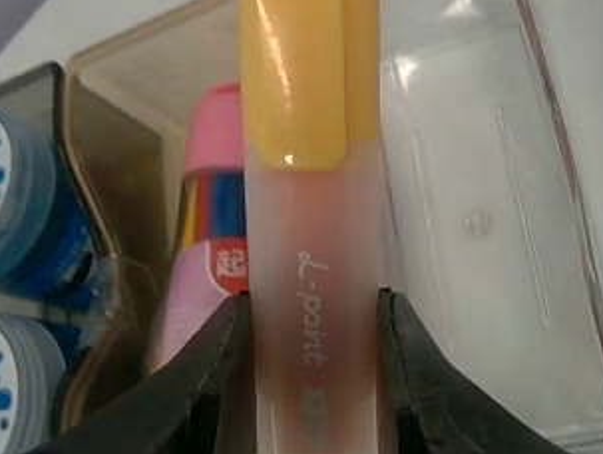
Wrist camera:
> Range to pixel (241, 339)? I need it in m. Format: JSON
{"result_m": 0.119}
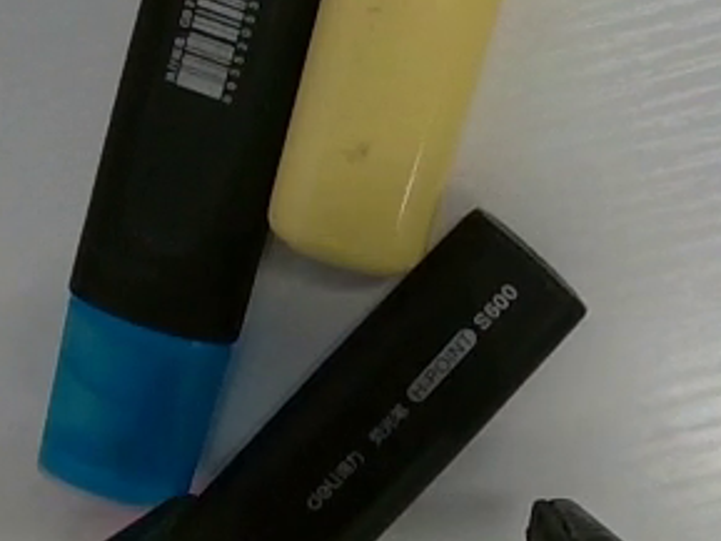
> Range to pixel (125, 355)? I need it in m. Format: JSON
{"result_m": 0.151}
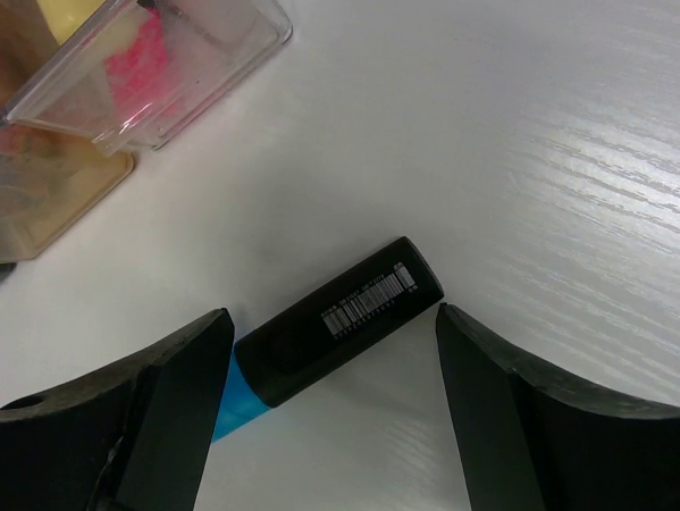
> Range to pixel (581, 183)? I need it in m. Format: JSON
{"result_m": 0.136}
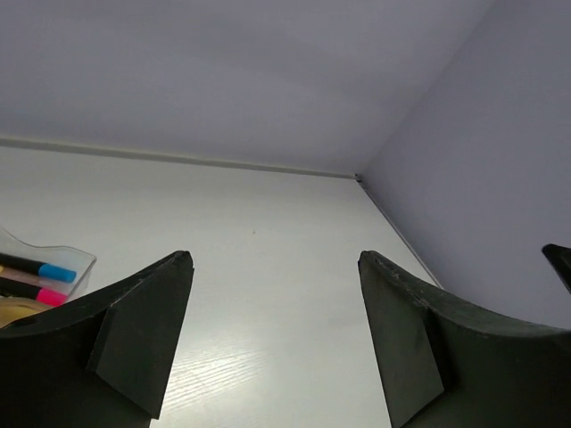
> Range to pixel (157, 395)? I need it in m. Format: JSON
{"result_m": 0.112}
